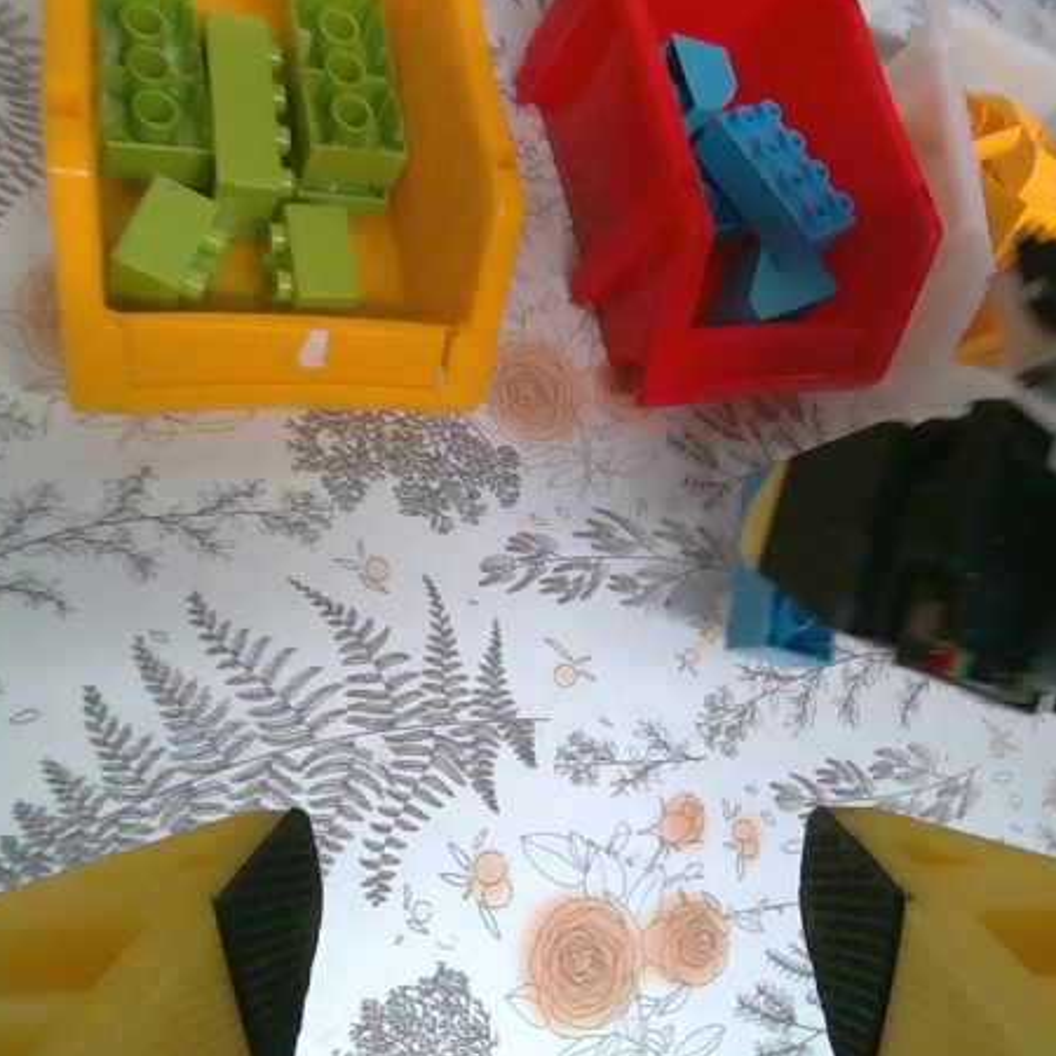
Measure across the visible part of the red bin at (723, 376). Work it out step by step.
True size ≈ 13.1 cm
Edge pixels: (568, 212), (899, 121)
Size in the image = √((899 - 568)² + (212 - 121)²) = 343 px
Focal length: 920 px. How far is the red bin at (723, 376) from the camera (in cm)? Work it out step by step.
Distance from the camera = focal length · true size / size in the image = 920 · 13.1 / 343 = 35.1 cm
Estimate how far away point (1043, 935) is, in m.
0.069
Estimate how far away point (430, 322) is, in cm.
30.3
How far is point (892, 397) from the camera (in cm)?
38.2
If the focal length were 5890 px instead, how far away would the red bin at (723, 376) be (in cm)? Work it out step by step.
Distance from the camera = focal length · true size / size in the image = 5890 · 13.1 / 343 = 225.0 cm
